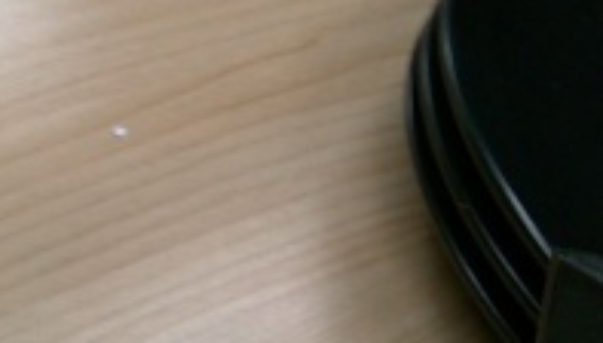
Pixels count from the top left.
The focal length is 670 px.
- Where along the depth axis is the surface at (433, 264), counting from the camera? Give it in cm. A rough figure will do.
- Around 19cm.
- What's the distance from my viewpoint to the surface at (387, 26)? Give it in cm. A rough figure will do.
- Around 25cm.
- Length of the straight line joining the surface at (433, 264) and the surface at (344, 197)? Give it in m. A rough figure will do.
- Around 0.03m.
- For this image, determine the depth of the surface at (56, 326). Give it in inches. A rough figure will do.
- Around 6in.
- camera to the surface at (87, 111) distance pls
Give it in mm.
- Around 190mm.
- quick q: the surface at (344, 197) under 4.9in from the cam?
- No.
